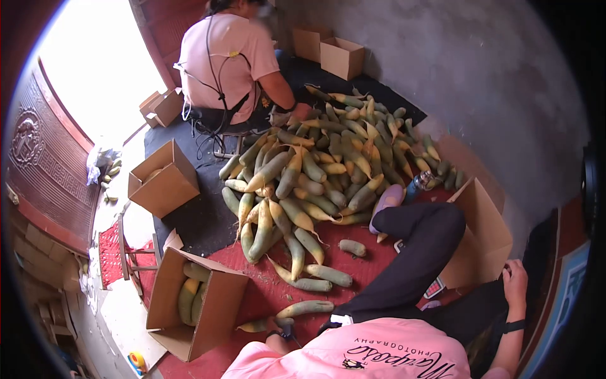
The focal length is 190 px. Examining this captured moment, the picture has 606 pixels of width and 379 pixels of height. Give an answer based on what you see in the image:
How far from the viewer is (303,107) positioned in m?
0.937

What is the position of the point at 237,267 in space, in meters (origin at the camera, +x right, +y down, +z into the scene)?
(-0.293, 0.351, 0.801)

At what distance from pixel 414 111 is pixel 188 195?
5.814 ft

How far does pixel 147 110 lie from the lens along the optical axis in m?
1.198

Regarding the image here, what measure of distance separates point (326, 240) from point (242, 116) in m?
0.666

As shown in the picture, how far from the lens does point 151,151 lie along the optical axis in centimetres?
124.6

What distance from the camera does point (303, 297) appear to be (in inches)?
29.01

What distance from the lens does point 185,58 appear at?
0.548 metres

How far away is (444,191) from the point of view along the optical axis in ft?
2.985

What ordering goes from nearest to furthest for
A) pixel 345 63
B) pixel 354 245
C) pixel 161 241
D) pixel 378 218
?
pixel 378 218
pixel 354 245
pixel 161 241
pixel 345 63

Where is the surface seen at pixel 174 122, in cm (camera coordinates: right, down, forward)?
(-115.2, -61.8, 140.6)

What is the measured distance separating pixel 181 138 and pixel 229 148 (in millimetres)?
493

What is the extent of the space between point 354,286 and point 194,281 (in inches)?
25.69

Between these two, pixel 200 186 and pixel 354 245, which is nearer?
pixel 354 245

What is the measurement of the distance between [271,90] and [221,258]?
2.568ft

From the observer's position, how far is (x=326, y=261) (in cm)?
82.2

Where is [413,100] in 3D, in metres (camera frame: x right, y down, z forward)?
(0.966, -0.784, 1.340)

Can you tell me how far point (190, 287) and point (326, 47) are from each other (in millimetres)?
1950

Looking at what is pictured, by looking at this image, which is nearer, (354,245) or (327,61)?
(354,245)

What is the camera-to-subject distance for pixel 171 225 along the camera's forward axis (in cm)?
91.7

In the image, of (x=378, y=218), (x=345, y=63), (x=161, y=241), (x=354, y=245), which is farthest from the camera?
(x=345, y=63)

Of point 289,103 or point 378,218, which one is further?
point 289,103

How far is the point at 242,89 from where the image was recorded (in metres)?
0.661
